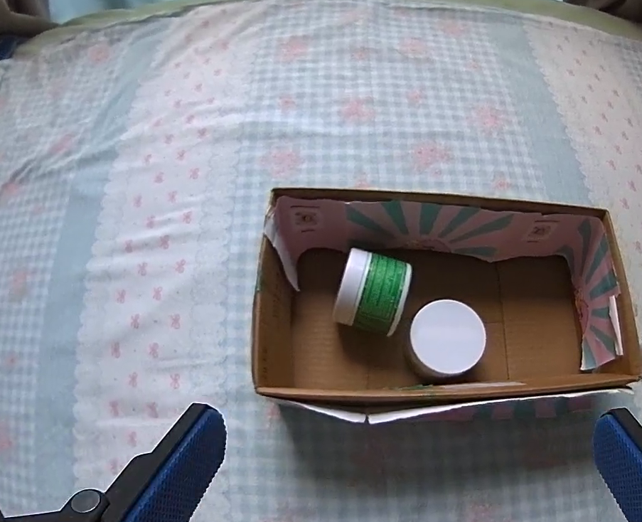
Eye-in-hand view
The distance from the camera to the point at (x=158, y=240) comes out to 18.7 inches.
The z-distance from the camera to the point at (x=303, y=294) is 17.0 inches.
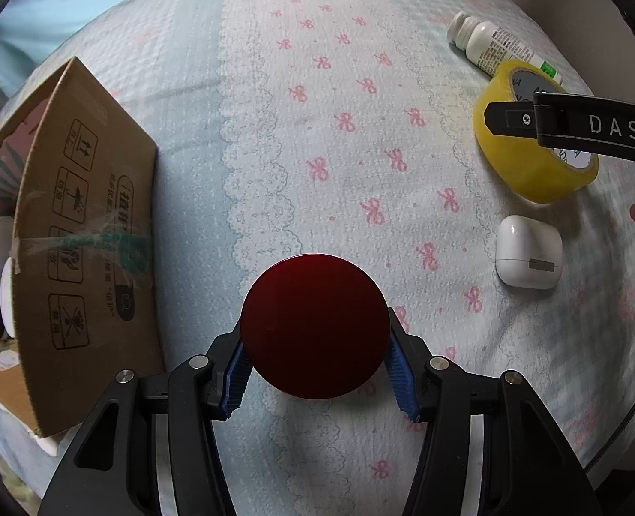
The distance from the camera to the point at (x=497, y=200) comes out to 5.5 inches.
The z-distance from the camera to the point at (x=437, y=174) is 5.6 inches.
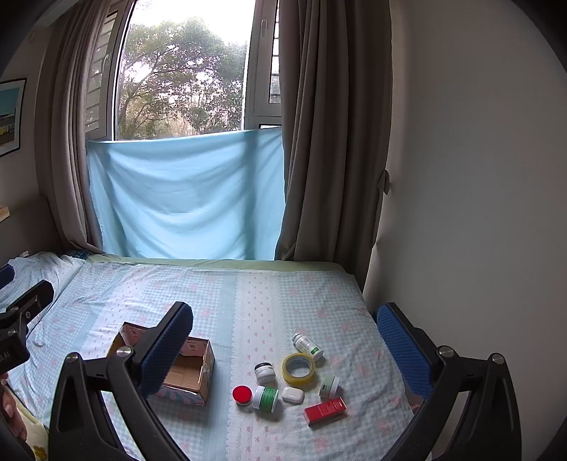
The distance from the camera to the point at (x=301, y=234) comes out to 40.8 inches.
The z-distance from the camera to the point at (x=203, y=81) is 36.3 inches.
